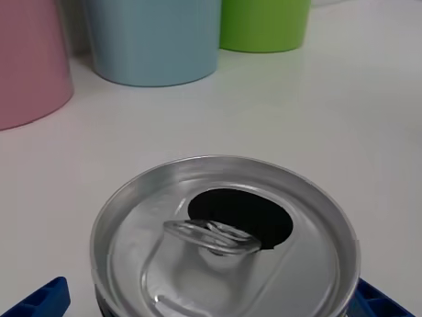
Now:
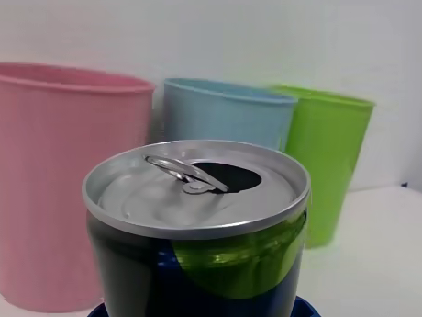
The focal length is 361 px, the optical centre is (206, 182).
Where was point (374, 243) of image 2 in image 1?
[352, 41]
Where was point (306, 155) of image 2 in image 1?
out of view
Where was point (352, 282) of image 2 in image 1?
[326, 72]
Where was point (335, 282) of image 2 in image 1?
[306, 74]
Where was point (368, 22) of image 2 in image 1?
out of view
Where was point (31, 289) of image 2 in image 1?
out of view
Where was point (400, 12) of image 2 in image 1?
out of view
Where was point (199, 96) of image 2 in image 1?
out of view
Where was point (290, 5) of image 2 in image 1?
out of view
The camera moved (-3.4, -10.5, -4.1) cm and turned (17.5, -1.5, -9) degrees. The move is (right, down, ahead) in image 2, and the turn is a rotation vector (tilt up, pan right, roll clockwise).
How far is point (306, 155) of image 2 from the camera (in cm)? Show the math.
Match in image 1: out of view, so can't triangulate
Depth by eye ≈ 48.9 cm
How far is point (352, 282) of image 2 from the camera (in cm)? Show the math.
Match in image 1: (326, 72)
Lens distortion: small
Without the rotation = (326, 72) rotated by (-17.5, 1.5, 9) degrees = (339, 205)
Parallax in y = 205 - 282 = -77 px
Pixels from centre = 205 - 182 = 23 px
Depth = (focal length · move down - pixels from centre · move ahead) / parallax = (361 · (-10.5) - 23 · (-4.1)) / (-77) = (-3790.5 - (-94.3)) / (-77) = -3696.2 / (-77) = 48.0 cm
